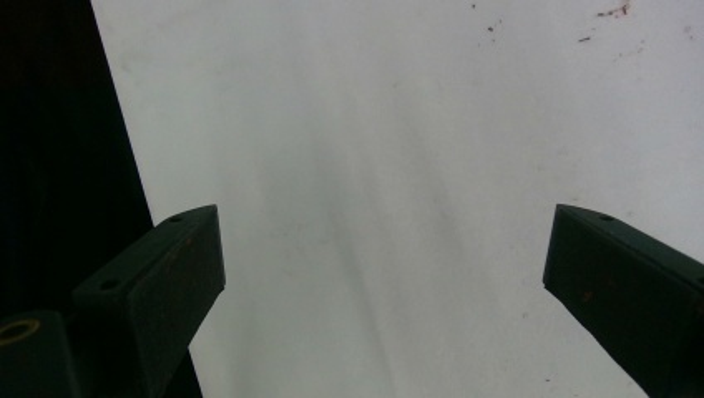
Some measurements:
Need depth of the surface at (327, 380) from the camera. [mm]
178 mm.
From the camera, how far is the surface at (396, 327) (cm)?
17.4 cm.
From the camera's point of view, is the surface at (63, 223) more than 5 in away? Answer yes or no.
Yes.
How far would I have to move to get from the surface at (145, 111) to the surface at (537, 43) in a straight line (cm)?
19.6 cm.
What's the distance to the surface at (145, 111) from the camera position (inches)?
7.4 in.
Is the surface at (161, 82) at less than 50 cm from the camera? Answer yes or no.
Yes.
